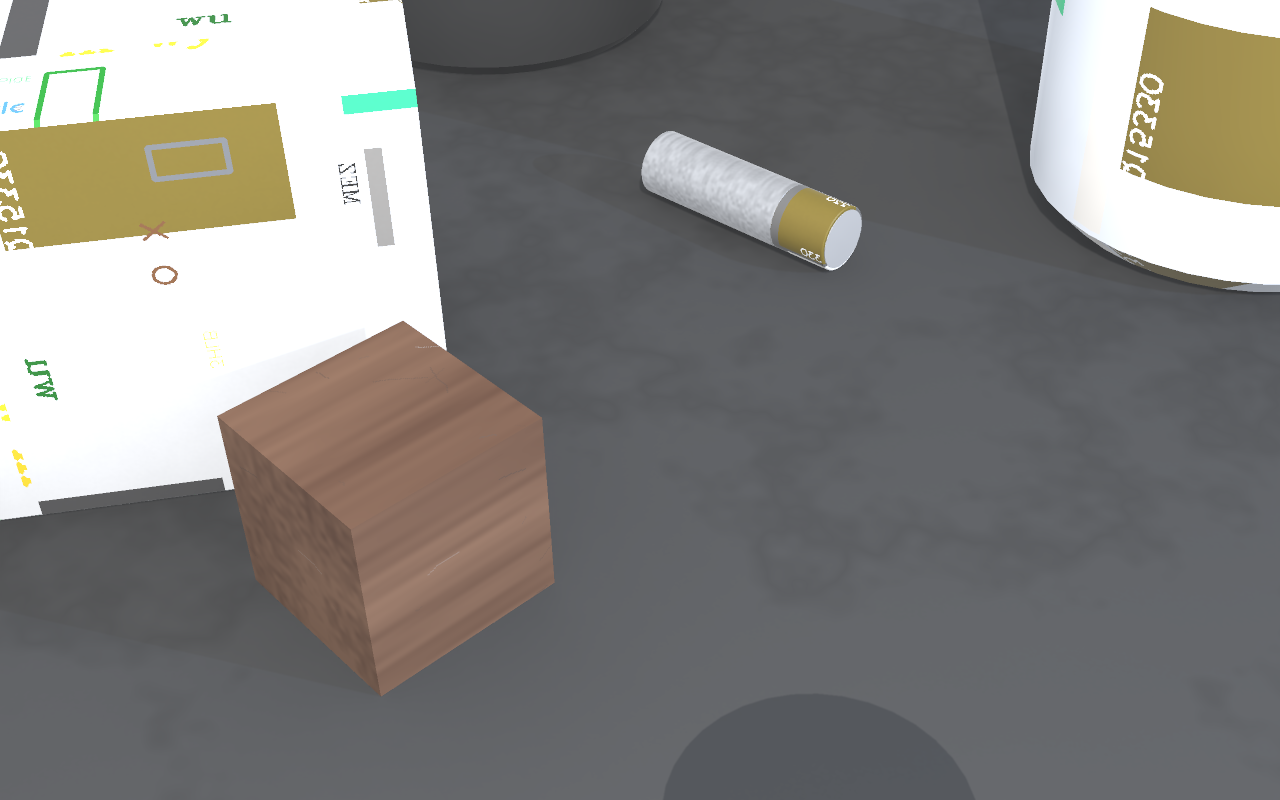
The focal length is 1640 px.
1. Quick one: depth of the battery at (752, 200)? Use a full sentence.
In this image, the depth of the battery at (752, 200) is roughly 34.5 centimetres.
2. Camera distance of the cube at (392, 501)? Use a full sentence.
In this image, the depth of the cube at (392, 501) is roughly 23.8 centimetres.
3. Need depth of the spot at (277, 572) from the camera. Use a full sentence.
From where the picture was taken, the spot at (277, 572) is about 26.6 centimetres away.
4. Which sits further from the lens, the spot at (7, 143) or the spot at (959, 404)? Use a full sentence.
Measured from the camera, the farther of the spot at (959, 404) and the spot at (7, 143) is the spot at (959, 404).
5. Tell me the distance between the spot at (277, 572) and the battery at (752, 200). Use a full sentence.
distance from the spot at (277, 572) to the battery at (752, 200) is roughly 13.4 centimetres
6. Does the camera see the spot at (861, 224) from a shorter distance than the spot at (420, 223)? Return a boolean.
False
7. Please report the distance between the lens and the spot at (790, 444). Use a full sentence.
From the viewpoint of this photo, the spot at (790, 444) is 30.1 centimetres away.
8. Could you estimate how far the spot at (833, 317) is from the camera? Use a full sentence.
Measured from the camera, the spot at (833, 317) is 33.1 centimetres away.
